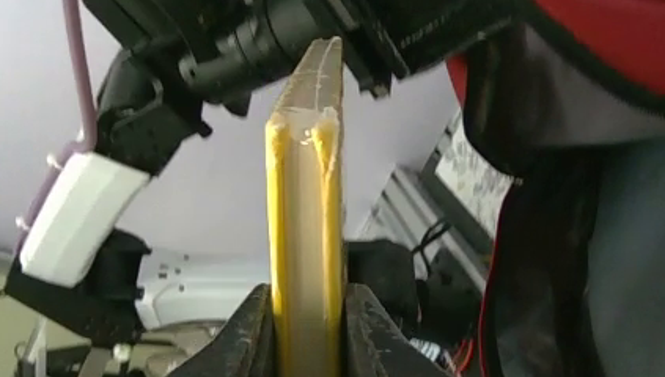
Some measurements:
Q: If you measured straight from pixel x=32, y=22 to pixel x=623, y=259 with a ruler, what would you get? Don't use digits.
A: sixty-four centimetres
Q: How far is pixel x=131, y=292 from me, looking through this camera? Don't use digits.
A: sixty-one centimetres
Q: What's the straight distance from pixel x=324, y=140 over to pixel x=530, y=106? Don't use digits.
A: thirty-two centimetres
Q: Pick the farther one: pixel x=530, y=106 or pixel x=324, y=140.
A: pixel x=530, y=106
